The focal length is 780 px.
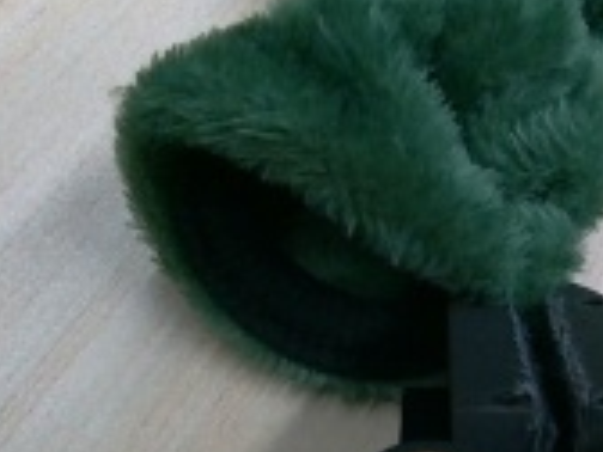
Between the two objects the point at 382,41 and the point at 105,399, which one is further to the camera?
the point at 105,399

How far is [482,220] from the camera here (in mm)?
84

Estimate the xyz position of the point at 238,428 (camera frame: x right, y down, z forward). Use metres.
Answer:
(-0.008, 0.027, 0.104)

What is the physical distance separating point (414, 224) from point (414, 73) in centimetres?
1.6

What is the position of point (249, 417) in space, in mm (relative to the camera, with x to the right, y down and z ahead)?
(-7, 26, 105)

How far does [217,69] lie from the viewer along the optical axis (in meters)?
0.084

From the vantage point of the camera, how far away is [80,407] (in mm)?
104

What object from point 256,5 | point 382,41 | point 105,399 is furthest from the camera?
point 256,5

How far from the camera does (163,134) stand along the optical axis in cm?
8.5

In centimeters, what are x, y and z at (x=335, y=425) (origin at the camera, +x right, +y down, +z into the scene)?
(0.4, 2.5, 9.8)

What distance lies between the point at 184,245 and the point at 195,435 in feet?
0.093

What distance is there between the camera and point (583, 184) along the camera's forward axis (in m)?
0.090

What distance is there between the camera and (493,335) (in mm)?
82

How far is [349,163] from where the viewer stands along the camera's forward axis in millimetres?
84

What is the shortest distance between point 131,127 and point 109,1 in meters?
0.051

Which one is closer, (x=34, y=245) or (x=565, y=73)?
(x=565, y=73)

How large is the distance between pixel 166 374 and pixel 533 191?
5.3 cm

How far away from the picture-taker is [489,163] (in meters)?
0.088

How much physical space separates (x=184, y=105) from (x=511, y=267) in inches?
1.53

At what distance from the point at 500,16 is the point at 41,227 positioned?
2.63 inches

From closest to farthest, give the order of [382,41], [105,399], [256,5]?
[382,41] < [105,399] < [256,5]

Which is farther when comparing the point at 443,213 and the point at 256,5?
the point at 256,5

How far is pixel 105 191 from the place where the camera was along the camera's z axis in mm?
117
